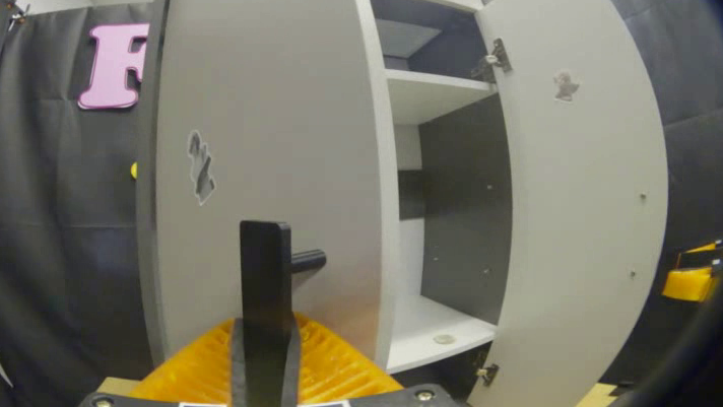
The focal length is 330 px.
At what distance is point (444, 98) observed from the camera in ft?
1.723

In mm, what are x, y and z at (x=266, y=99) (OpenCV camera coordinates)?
(-56, -71, 181)

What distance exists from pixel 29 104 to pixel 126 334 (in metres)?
0.861

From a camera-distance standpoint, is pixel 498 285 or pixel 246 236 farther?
pixel 498 285

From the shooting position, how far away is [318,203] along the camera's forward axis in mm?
166

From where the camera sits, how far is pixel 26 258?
0.527 metres

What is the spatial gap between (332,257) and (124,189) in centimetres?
81.2

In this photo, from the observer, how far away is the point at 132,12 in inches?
27.03

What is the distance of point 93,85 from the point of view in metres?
0.643

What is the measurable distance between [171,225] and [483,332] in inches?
20.95

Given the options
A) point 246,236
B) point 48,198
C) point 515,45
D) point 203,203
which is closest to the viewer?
point 246,236

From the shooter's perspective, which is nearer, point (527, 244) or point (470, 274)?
point (527, 244)

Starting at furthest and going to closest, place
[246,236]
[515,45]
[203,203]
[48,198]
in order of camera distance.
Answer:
[48,198] → [515,45] → [203,203] → [246,236]

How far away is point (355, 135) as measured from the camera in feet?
0.499

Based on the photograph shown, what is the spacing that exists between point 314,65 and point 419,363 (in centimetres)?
47.1

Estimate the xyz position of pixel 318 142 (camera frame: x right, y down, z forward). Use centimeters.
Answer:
(-2.2, -3.6, 16.4)

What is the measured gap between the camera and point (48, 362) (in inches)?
21.61

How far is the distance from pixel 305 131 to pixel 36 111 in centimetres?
98.1

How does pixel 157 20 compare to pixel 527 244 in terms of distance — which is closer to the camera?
pixel 157 20

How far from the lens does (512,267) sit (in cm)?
48.3

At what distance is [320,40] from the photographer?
0.157 metres

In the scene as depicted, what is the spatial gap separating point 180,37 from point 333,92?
228 millimetres

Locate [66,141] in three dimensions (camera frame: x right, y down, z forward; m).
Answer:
(-0.798, -0.175, 0.603)
